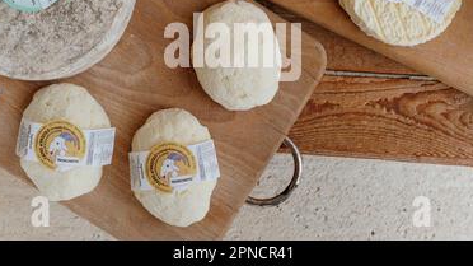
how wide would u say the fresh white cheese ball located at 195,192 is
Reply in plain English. Edge to edge, the fresh white cheese ball located at 195,192 spans 7.3 cm.
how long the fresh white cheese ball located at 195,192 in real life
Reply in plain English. The object referred to as the fresh white cheese ball located at 195,192 is roughly 10.4 cm long.
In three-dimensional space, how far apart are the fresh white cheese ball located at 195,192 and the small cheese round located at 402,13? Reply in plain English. Measured in 3D, the distance from the fresh white cheese ball located at 195,192 to the small cheese round located at 402,13 is 24.7 cm.
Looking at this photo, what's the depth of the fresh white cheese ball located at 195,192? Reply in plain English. From where the picture was taken, the fresh white cheese ball located at 195,192 is about 75.9 cm away.
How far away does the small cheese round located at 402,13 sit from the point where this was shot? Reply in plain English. In this image, the depth of the small cheese round located at 402,13 is roughly 78.1 cm.
